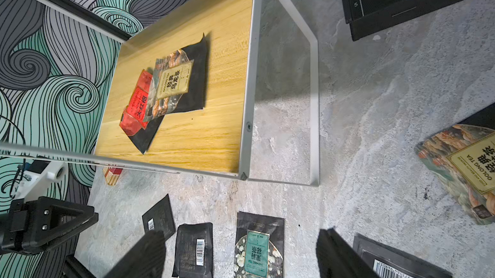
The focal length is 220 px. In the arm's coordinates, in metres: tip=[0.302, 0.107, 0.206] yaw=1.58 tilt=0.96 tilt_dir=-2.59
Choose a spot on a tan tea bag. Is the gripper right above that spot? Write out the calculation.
Tan tea bag: pixel (488, 168)
Where the gripper would land: (342, 212)
Gap right in the picture: about 0.125 m
Gap up in the picture: about 0.040 m
Picture right, in the arm's axes = (cos(yaw), sin(yaw)) = (cos(1.58), sin(1.58)) = (-0.009, 1.000)
Picture up, in the arm's axes = (-sin(yaw), cos(yaw)) = (-1.000, -0.009)
Move = gap right * picture right + gap up * picture up = 0.125 * (-0.009, 1.000) + 0.040 * (-1.000, -0.009) = (-0.041, 0.125) m
Goal = tip + move = (0.302, 0.107) + (-0.041, 0.125) = (0.261, 0.232) m
Distance to move = sqrt((-0.041)^2 + 0.125^2) = 0.132 m
Lined up (within 0.02 m)? 0.132 >= 0.02, so no
